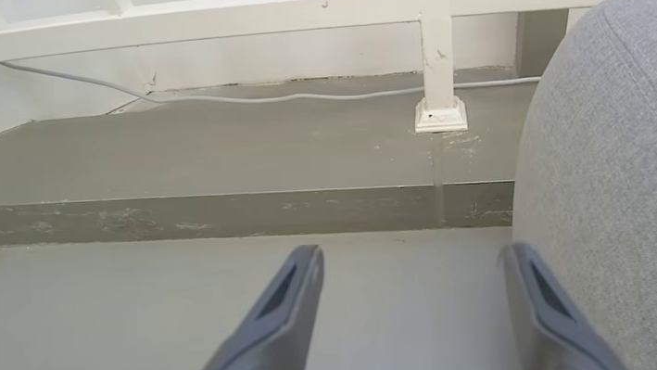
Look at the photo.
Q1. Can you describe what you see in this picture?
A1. I see a grey ledge with worn paint, a white railing with a post standing on it, a pale cable running along it, a rounded grey fabric object on the right, and my two gripper fingers in front.

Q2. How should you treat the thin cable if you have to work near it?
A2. Avoid snagging or pulling it.

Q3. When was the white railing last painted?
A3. I can't tell from the photo when it was last painted.

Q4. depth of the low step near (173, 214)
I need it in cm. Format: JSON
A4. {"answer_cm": 62.8}

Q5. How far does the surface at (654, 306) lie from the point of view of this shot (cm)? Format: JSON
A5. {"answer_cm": 12.9}

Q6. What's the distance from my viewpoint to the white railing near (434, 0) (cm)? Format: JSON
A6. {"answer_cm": 52.8}

